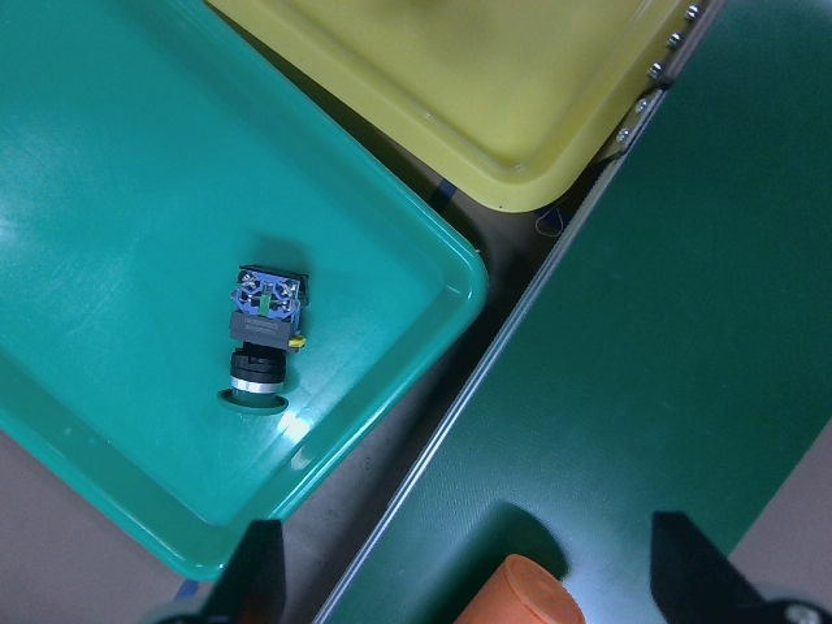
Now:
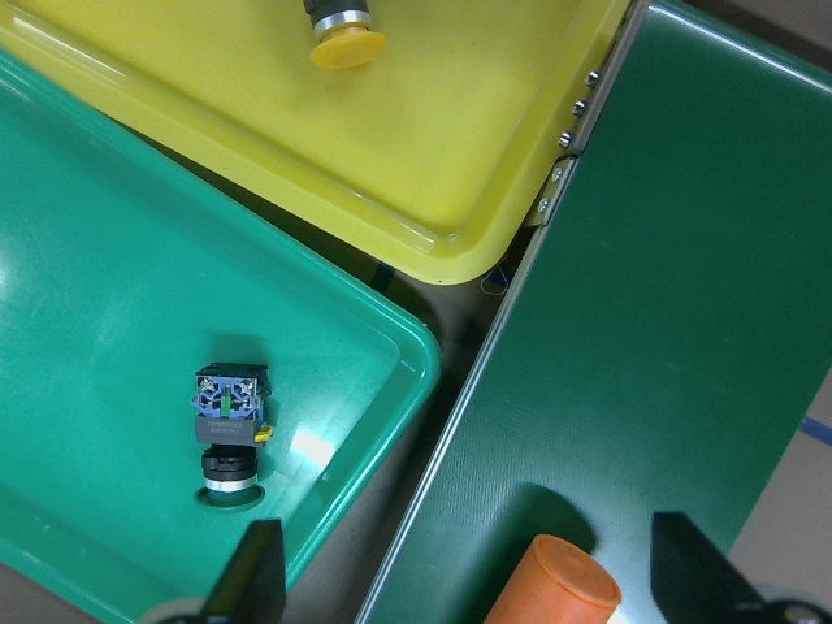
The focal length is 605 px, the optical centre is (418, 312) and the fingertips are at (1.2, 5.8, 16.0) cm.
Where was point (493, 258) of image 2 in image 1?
[555, 193]
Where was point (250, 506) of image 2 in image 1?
[272, 411]
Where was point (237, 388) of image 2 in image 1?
[279, 288]
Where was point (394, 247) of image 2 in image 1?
[458, 164]
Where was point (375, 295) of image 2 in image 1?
[433, 215]
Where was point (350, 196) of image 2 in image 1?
[419, 112]
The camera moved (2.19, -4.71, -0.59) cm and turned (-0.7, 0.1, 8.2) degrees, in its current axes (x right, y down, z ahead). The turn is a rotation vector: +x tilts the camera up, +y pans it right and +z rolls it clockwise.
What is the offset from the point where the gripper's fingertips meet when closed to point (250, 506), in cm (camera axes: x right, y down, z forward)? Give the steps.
Match in image 1: (272, 411)
Lens distortion: small
Corrected for the turn = (272, 411) rotated by (0.7, -0.1, -8.2) degrees = (286, 423)
Shift in y = 423 - 506 = -83 px
Pixels from centre = 423 - 312 = 111 px
Depth = (focal length × move down - pixels from centre × move ahead) / shift = (605 × (-4.71) - 111 × (-0.59)) / (-83) = (-2849.55 - (-65.49)) / (-83) = -2784.06 / (-83) = 33.5 cm
Right of the camera = (x - centre x) × depth / focal length = (250 - 418) × 33.5 / 605 = -9.3 cm
Down from the camera = (y - centre y) × depth / focal length = (506 - 312) × 33.5 / 605 = 10.7 cm
From the fingertips = (right, down, depth) - fingertips = (-9.3, 10.7, 33.5) - (1.2, 5.8, 16.0) = (-10.5, 4.9, 17.5) cm
If I closed now, would that point be between the fingertips? no
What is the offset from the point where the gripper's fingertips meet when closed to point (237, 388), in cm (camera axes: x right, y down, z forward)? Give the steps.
Match in image 1: (279, 288)
Lens distortion: small
Corrected for the turn = (279, 288) rotated by (0.7, -0.1, -8.2) degrees = (275, 301)
Shift in y = 301 - 388 = -87 px
Pixels from centre = 301 - 312 = -11 px
Depth = (focal length × move down - pixels from centre × move ahead) / shift = (605 × (-4.71) - (-11) × (-0.59)) / (-87) = (-2849.55 - 6.49) / (-87) = -2856.04 / (-87) = 32.8 cm
Right of the camera = (x - centre x) × depth / focal length = (237 - 418) × 32.8 / 605 = -9.8 cm
Down from the camera = (y - centre y) × depth / focal length = (388 - 312) × 32.8 / 605 = 4.1 cm
From the fingertips = (right, down, depth) - fingertips = (-9.8, 4.1, 32.8) - (1.2, 5.8, 16.0) = (-11.0, -1.7, 16.8) cm
If I closed now, would that point be between the fingertips? no
